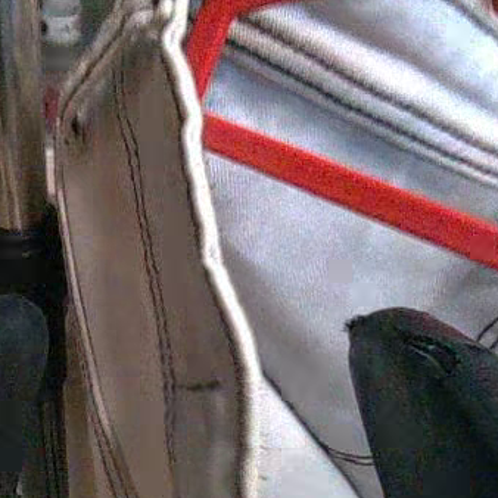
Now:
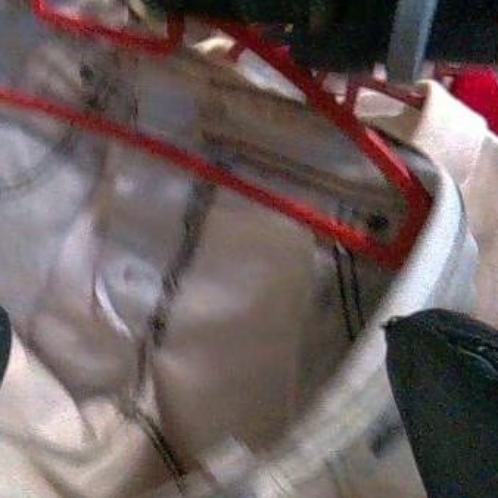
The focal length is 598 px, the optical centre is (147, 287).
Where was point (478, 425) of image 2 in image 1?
on the gripper
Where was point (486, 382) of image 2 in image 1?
on the gripper
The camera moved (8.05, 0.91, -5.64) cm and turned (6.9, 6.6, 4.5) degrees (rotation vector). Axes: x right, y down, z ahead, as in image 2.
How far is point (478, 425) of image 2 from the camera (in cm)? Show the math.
In image 1: it moves with the camera, so can't triangulate
Depth ≈ 7.7 cm
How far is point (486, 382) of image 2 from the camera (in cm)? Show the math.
In image 1: it moves with the camera, so can't triangulate
Depth ≈ 7.4 cm
